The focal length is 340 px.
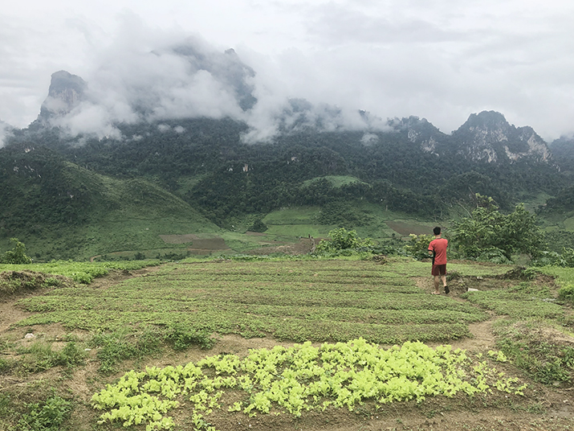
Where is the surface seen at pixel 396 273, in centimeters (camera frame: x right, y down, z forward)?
(507, 273, 1572)

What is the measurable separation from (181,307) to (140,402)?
196 inches

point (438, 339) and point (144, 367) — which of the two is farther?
point (438, 339)

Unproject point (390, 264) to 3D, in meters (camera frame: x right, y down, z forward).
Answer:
(5.51, 2.66, 18.00)

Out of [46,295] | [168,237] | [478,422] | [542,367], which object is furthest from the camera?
[168,237]

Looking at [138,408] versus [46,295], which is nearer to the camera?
[138,408]

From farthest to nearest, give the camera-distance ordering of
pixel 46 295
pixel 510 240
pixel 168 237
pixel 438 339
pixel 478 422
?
pixel 168 237, pixel 510 240, pixel 46 295, pixel 438 339, pixel 478 422

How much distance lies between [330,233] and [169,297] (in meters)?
16.9

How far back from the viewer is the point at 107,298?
1116cm

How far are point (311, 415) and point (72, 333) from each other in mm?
6012

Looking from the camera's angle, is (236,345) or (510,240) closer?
(236,345)

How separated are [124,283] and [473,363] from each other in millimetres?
13411

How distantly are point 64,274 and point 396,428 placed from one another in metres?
14.5

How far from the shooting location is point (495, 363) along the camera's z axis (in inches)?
263

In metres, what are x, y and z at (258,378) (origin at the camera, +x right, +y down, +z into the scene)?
(-0.53, 2.96, 6.08)

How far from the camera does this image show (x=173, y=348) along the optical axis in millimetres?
7197

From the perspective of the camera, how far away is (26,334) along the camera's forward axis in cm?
771

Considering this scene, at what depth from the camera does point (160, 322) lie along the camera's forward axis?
8.32 m

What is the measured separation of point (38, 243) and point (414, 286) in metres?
85.0

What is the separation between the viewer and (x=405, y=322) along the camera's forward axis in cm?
903

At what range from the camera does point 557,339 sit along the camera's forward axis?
683cm

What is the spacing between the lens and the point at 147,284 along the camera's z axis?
14414mm

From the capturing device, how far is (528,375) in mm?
6203
